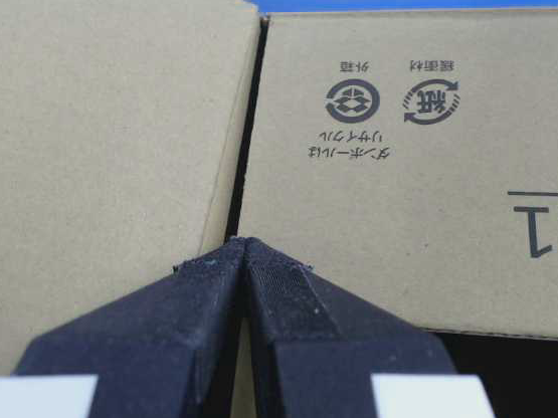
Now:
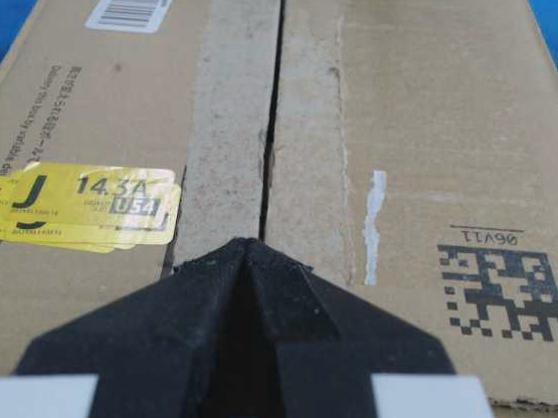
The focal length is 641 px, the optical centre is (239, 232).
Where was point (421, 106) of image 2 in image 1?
out of view
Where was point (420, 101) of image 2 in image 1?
out of view
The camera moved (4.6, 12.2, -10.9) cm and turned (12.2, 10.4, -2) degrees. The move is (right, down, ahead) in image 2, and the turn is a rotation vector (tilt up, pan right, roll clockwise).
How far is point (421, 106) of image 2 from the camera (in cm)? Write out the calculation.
Match in image 1: out of view, so can't triangulate
Depth ≈ 24.6 cm
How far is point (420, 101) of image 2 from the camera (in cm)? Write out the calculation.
Match in image 1: out of view, so can't triangulate
Depth ≈ 24.7 cm
